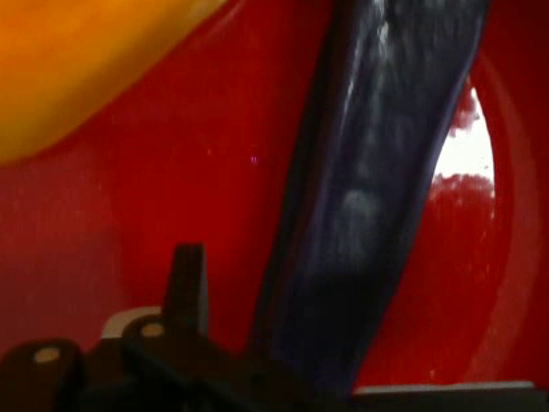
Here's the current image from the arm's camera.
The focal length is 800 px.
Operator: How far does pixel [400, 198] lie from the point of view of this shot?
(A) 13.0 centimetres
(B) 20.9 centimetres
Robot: B
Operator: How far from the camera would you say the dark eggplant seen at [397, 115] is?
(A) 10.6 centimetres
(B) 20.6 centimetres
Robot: B
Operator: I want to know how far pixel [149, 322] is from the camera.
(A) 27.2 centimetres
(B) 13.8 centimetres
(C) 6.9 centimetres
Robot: B
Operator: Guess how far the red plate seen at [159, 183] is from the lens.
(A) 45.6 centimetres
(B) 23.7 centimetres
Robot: B
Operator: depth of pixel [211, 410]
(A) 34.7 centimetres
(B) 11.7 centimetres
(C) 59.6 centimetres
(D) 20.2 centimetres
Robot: B
